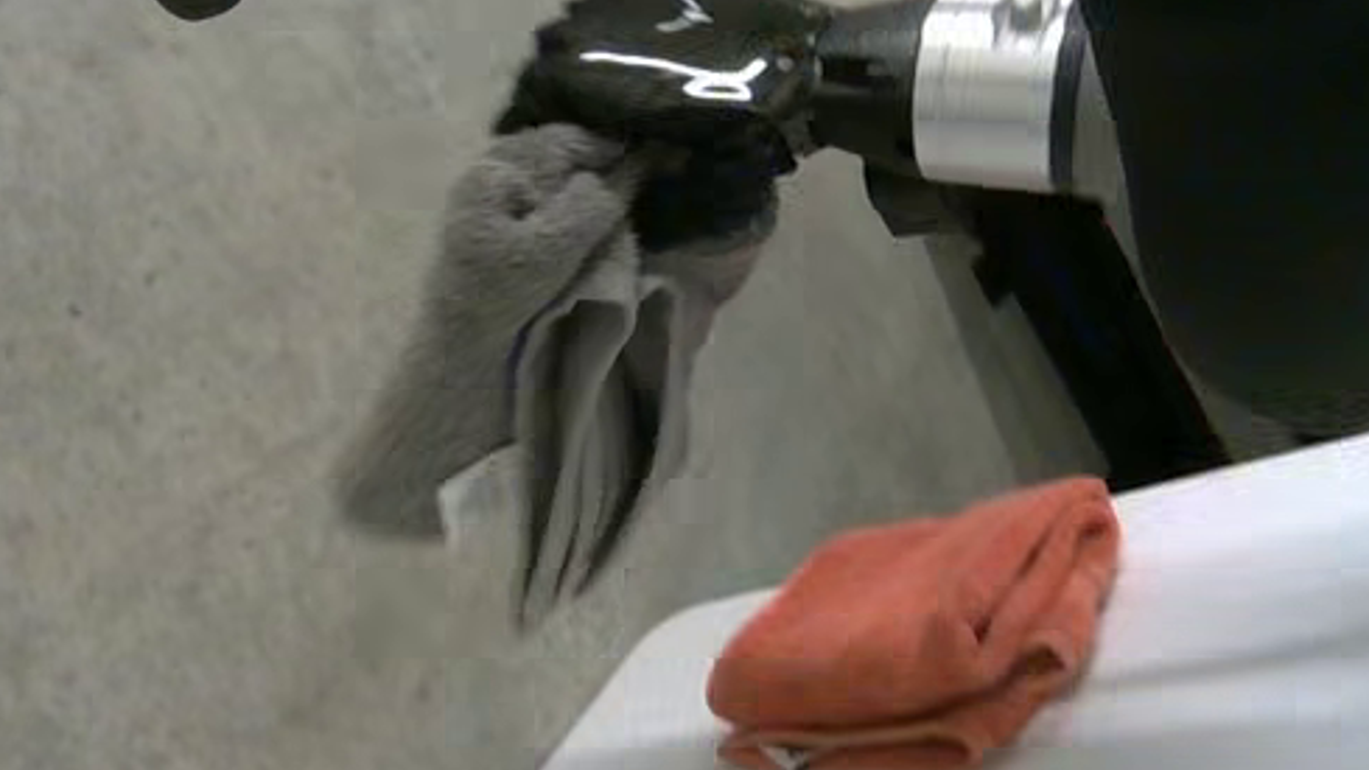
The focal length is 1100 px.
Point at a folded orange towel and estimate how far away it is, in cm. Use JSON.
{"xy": [930, 637], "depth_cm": 54.7}
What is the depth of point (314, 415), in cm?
77.9
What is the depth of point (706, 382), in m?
1.143
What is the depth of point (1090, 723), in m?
0.526
